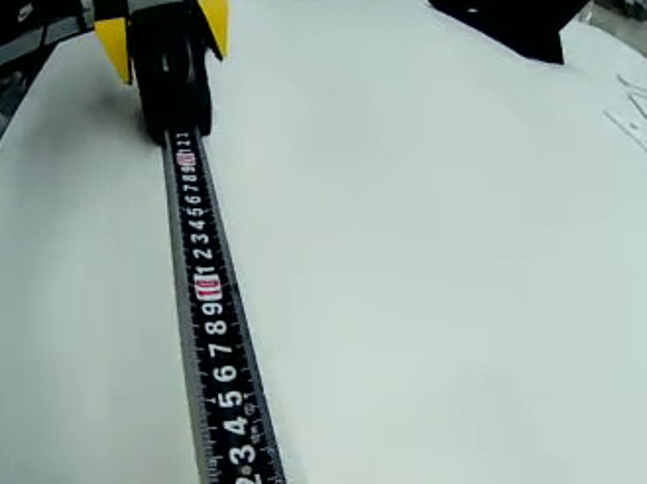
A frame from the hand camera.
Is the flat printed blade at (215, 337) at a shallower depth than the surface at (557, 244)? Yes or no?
yes

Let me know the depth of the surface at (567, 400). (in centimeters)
14.6 cm

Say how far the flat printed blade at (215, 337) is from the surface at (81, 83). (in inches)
13.7 in

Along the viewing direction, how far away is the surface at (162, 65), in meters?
0.221 m

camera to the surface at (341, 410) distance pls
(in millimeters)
140 mm

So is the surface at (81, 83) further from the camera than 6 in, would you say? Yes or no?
yes

